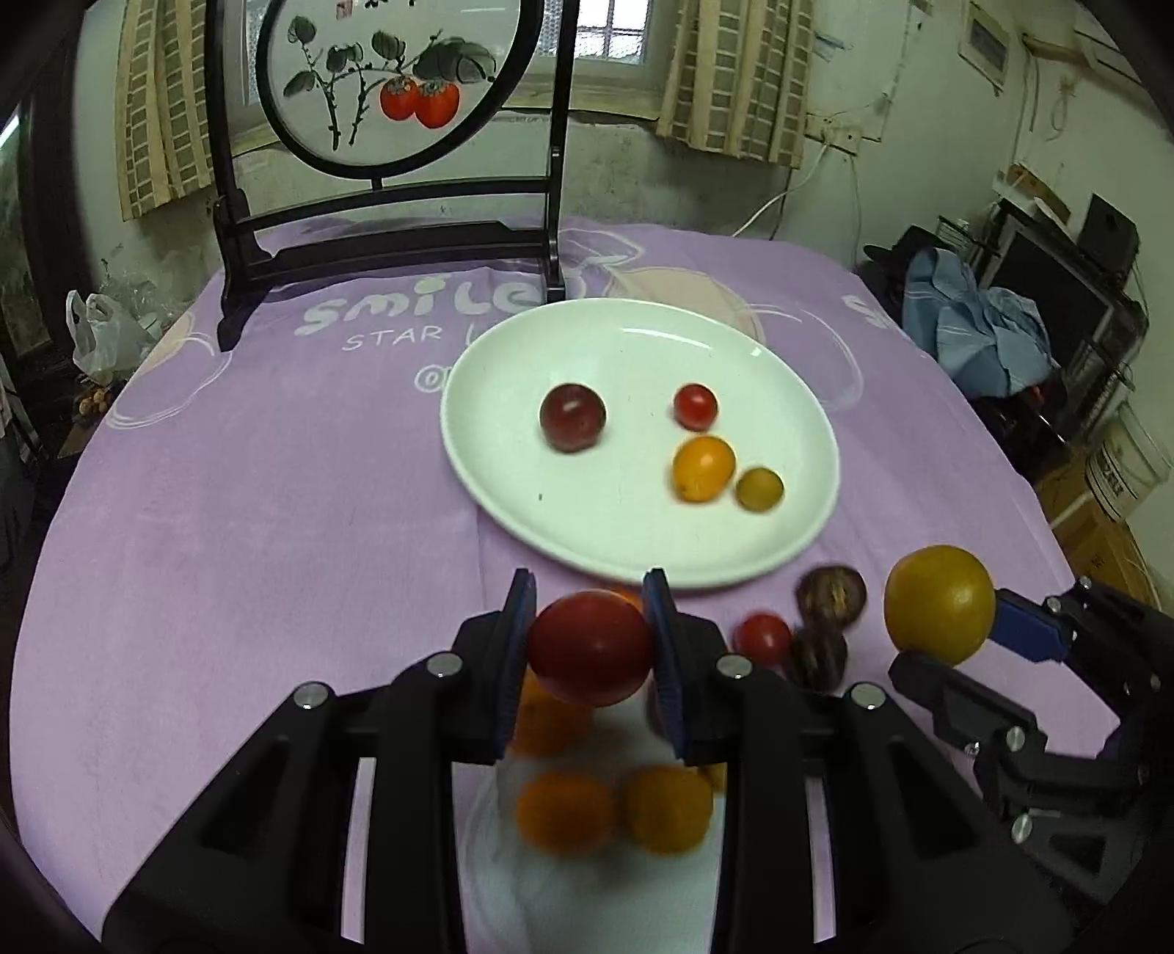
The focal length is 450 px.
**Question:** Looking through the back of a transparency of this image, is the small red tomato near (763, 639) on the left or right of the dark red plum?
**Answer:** left

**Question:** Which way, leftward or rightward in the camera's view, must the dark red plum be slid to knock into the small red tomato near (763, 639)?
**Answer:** rightward

